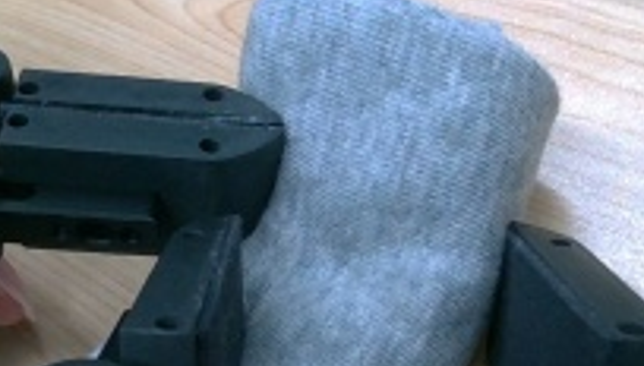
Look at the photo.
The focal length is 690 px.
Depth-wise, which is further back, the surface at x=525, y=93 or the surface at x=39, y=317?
the surface at x=39, y=317
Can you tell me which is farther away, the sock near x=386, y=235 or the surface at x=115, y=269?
the surface at x=115, y=269
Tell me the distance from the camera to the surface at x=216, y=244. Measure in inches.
approximately 3.3 inches
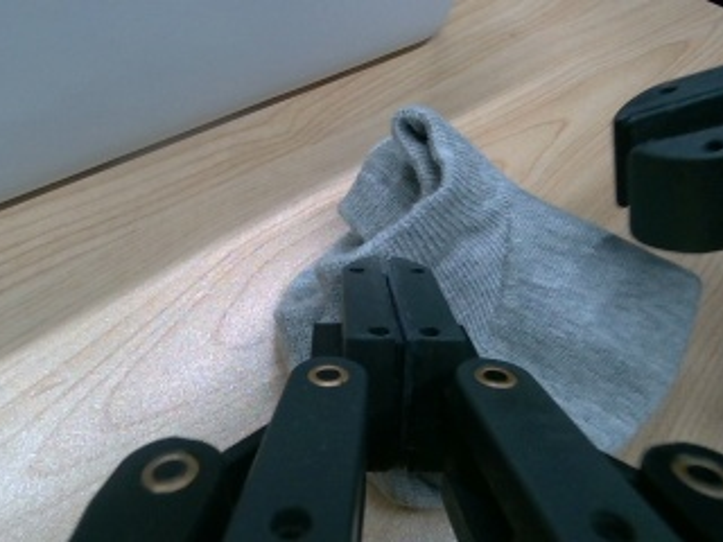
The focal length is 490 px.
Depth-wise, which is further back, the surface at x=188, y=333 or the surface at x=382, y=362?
the surface at x=188, y=333
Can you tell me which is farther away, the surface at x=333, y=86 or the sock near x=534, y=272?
the surface at x=333, y=86
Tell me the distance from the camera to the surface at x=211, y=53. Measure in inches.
approximately 5.6 inches
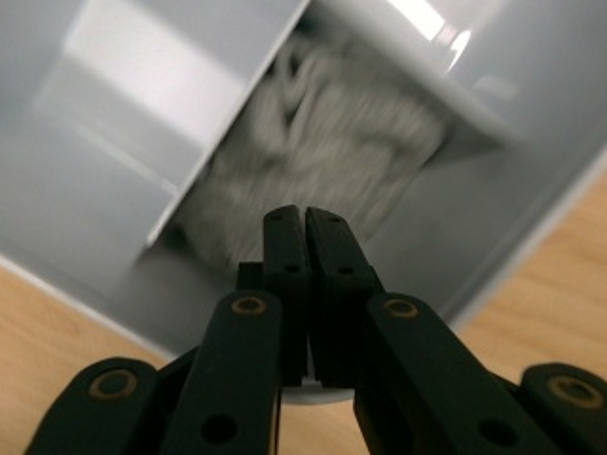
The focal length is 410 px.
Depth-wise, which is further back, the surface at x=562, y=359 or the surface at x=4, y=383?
the surface at x=562, y=359
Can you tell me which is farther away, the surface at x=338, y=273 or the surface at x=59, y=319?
the surface at x=59, y=319
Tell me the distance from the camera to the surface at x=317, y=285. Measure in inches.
approximately 3.1 inches
